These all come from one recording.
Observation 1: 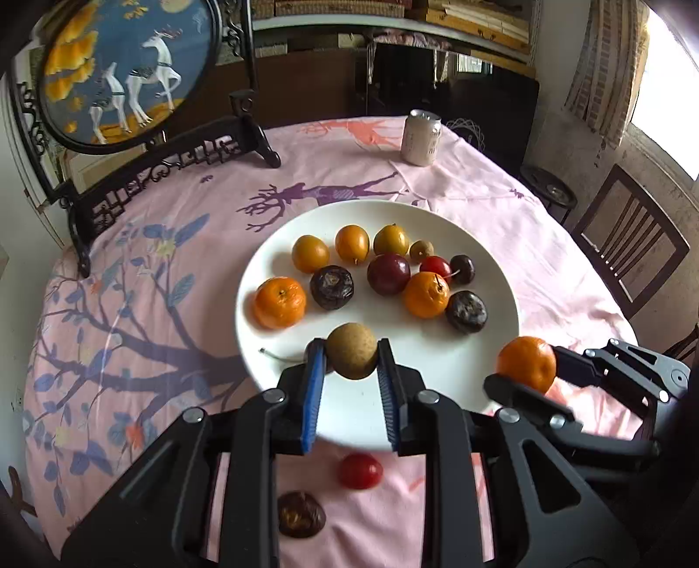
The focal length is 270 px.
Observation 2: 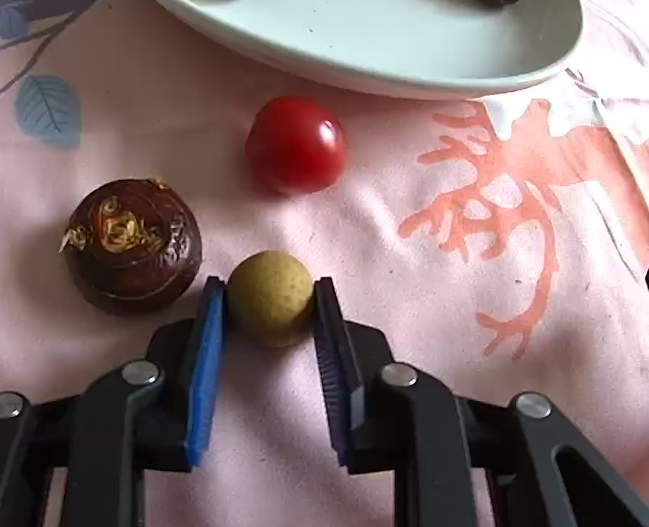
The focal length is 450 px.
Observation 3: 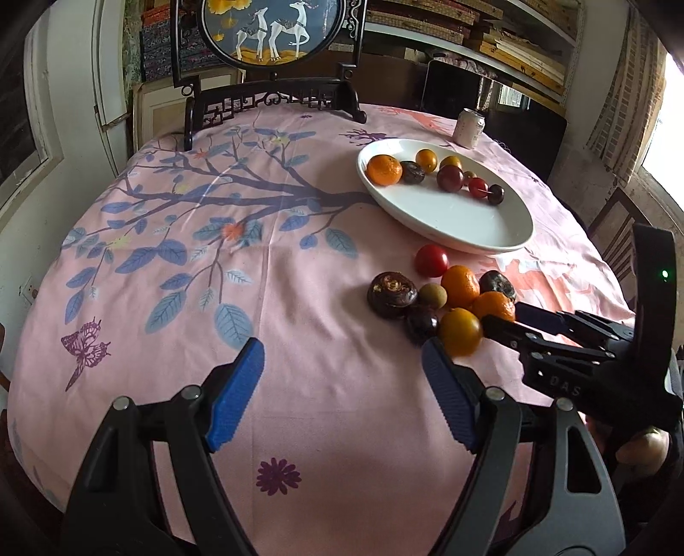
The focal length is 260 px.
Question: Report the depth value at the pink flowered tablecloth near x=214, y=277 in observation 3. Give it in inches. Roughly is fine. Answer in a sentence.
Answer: The z-distance from the camera to the pink flowered tablecloth near x=214, y=277 in observation 3 is 8 inches.

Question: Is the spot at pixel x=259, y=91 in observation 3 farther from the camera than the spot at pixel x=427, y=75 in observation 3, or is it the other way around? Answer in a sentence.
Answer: Depth comparison of the spot at pixel x=259, y=91 in observation 3 and the spot at pixel x=427, y=75 in observation 3: the farther is the spot at pixel x=427, y=75 in observation 3.

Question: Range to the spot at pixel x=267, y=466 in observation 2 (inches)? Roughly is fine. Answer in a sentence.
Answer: Measured from the camera, the spot at pixel x=267, y=466 in observation 2 is 5 inches away.

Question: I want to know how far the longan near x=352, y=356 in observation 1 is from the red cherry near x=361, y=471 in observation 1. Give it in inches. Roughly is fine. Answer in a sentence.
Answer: The longan near x=352, y=356 in observation 1 and the red cherry near x=361, y=471 in observation 1 are 4 inches apart.

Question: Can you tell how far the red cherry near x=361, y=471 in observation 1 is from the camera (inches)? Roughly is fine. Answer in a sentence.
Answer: The z-distance from the camera to the red cherry near x=361, y=471 in observation 1 is 6 inches.

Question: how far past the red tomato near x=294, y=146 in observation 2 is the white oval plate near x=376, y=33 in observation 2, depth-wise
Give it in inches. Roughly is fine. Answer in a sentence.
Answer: Depth-wise, the white oval plate near x=376, y=33 in observation 2 exceeds the red tomato near x=294, y=146 in observation 2 by 2 inches.

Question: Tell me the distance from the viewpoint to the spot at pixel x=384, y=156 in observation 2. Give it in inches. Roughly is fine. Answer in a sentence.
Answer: Along the camera's viewing axis, the spot at pixel x=384, y=156 in observation 2 is 6 inches out.

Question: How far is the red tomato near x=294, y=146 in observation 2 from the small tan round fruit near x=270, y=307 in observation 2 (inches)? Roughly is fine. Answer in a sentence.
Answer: Measured in 3D, the distance from the red tomato near x=294, y=146 in observation 2 to the small tan round fruit near x=270, y=307 in observation 2 is 2 inches.

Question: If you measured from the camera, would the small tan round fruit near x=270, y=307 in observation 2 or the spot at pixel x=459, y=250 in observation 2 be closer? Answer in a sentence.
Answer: From the camera's viewpoint, the closer of the small tan round fruit near x=270, y=307 in observation 2 and the spot at pixel x=459, y=250 in observation 2 is the small tan round fruit near x=270, y=307 in observation 2.

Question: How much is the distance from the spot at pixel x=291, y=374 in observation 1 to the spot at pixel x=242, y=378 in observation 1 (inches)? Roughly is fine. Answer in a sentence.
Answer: As the crow flies, the spot at pixel x=291, y=374 in observation 1 to the spot at pixel x=242, y=378 in observation 1 is 5 inches.

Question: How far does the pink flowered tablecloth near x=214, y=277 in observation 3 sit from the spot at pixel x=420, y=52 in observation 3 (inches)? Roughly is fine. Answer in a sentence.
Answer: The segment joining the spot at pixel x=420, y=52 in observation 3 and the pink flowered tablecloth near x=214, y=277 in observation 3 has a length of 58 inches.

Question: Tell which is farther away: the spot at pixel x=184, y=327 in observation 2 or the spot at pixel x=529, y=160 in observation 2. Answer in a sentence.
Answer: Out of the spot at pixel x=184, y=327 in observation 2 and the spot at pixel x=529, y=160 in observation 2, the one further from the camera is the spot at pixel x=529, y=160 in observation 2.

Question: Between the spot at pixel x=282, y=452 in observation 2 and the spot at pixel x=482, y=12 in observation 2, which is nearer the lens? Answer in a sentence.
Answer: For the spot at pixel x=482, y=12 in observation 2 versus the spot at pixel x=282, y=452 in observation 2, closer to the camera is the spot at pixel x=282, y=452 in observation 2.

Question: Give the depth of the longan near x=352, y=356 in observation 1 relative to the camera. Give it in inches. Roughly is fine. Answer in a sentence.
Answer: The scene depth at the longan near x=352, y=356 in observation 1 is 4 inches.

